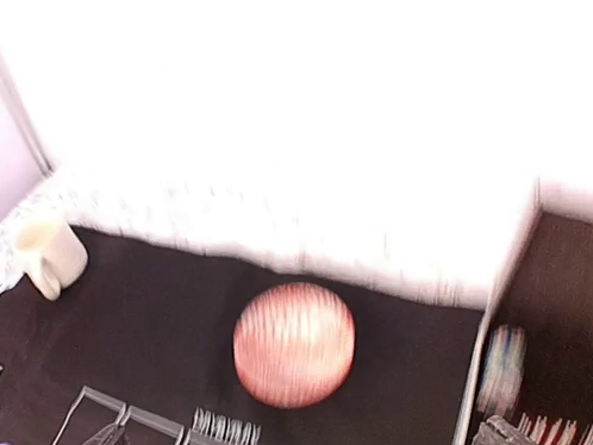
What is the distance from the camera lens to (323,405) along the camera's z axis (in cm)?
37.6

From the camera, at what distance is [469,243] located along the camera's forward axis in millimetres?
511

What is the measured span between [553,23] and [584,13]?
36mm

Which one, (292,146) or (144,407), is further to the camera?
(292,146)

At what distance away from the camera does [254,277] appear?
509 millimetres

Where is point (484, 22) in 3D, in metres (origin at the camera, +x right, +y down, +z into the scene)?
(0.190, -0.206, 0.350)

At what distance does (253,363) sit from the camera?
1.222ft

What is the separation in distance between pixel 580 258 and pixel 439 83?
246 millimetres

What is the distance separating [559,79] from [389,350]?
347 millimetres

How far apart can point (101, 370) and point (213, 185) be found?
35.8 centimetres

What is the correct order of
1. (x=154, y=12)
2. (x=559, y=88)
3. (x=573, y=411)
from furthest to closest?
(x=154, y=12) → (x=559, y=88) → (x=573, y=411)

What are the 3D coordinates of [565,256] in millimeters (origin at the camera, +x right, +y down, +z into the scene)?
(211, 25, 271)

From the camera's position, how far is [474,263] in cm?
48.6

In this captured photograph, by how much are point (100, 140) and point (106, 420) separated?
1.777ft

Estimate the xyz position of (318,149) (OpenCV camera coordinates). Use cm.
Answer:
(3.0, -10.0, 54.9)

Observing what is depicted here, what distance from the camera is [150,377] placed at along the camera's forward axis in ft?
1.370

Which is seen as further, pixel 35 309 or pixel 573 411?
pixel 35 309

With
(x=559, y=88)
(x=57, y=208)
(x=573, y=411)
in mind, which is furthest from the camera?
(x=57, y=208)

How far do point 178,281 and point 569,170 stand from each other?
1.701 feet

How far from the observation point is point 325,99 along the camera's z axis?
1.615 feet

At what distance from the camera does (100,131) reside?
0.704 metres

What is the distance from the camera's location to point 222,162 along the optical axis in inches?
25.19
